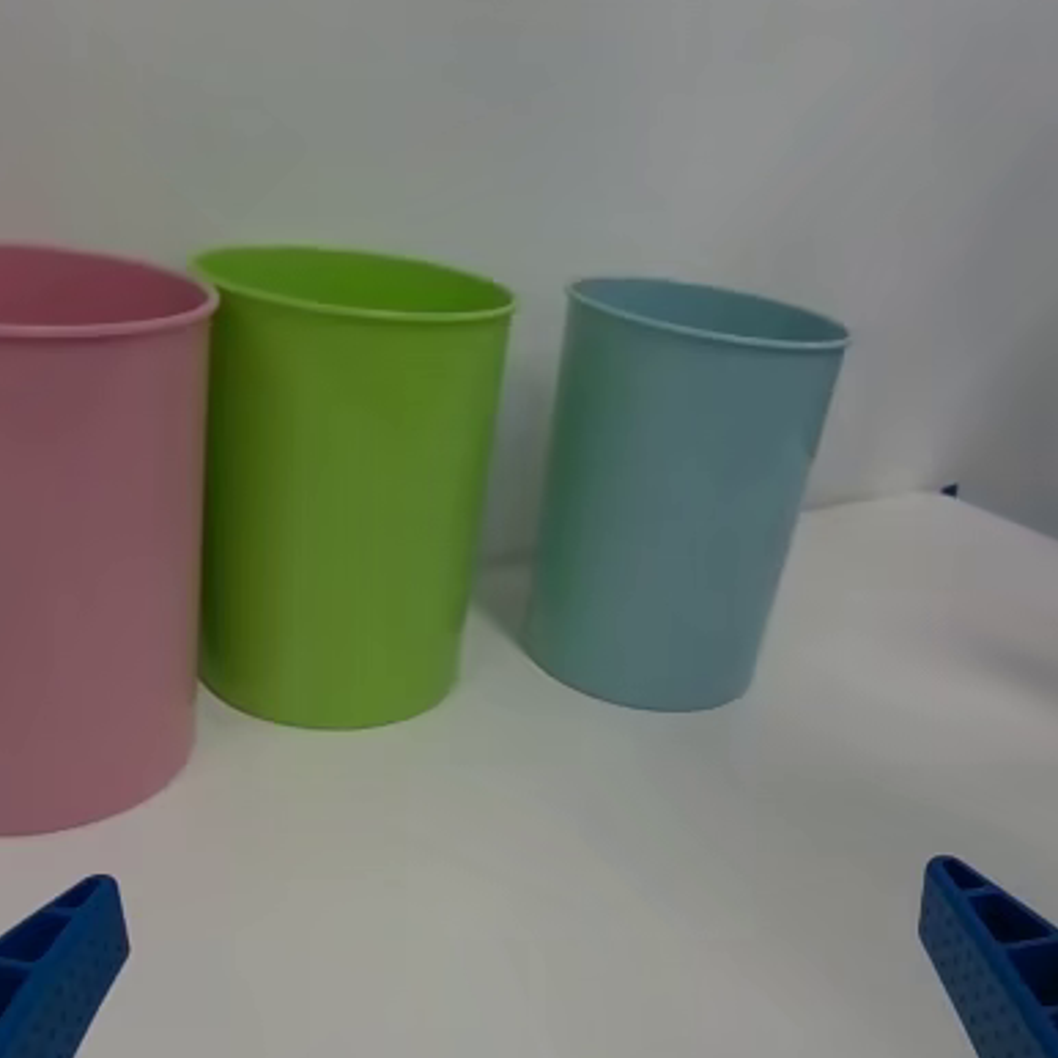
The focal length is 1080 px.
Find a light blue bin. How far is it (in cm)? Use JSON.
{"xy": [678, 491], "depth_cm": 54.5}
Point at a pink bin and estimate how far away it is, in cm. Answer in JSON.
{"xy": [17, 535], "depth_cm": 37.9}
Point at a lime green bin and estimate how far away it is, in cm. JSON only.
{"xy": [346, 481], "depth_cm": 47.4}
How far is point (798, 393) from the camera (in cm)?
53.6
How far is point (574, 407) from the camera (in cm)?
56.8
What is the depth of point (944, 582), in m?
0.845
